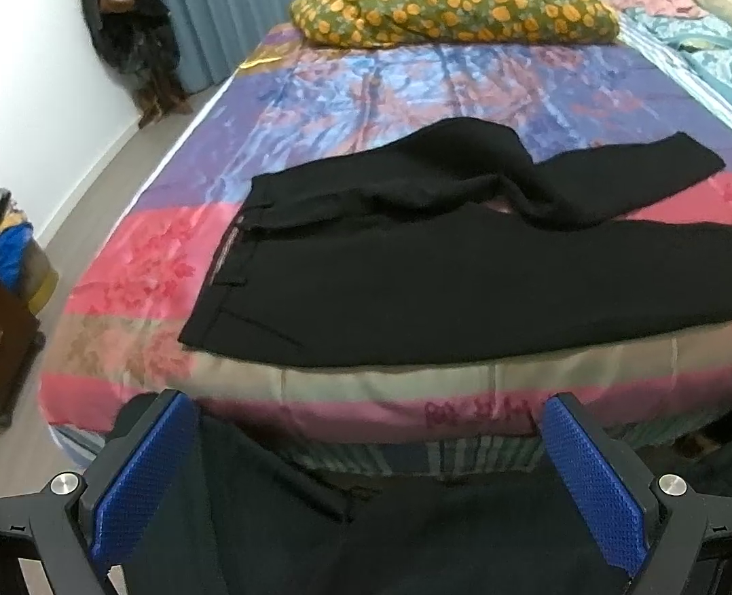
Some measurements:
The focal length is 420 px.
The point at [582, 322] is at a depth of 38.0 cm.
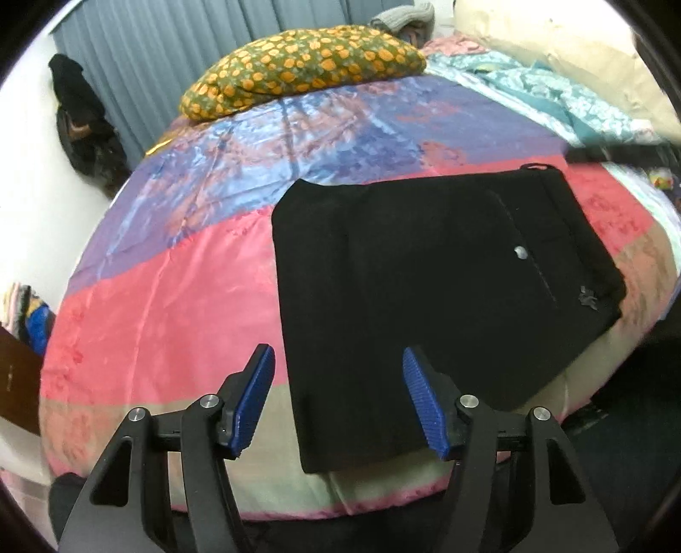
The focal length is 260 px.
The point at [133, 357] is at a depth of 23.8 cm.
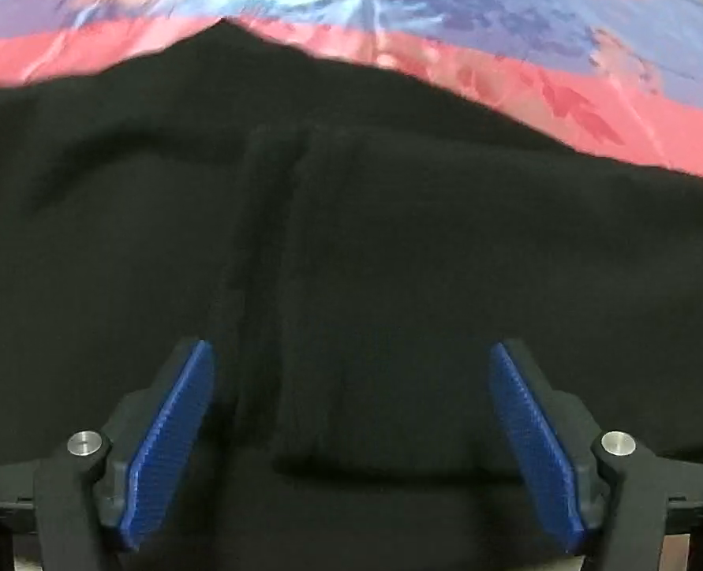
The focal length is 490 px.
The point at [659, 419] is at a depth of 17.2 cm.
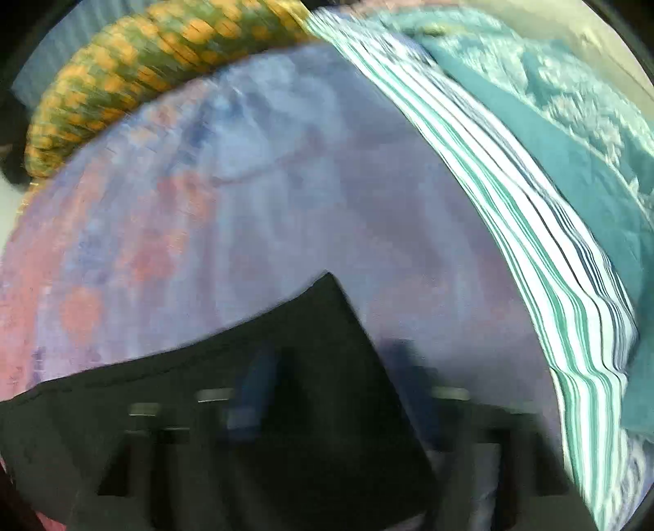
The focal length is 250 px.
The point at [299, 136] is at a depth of 16.9 cm.
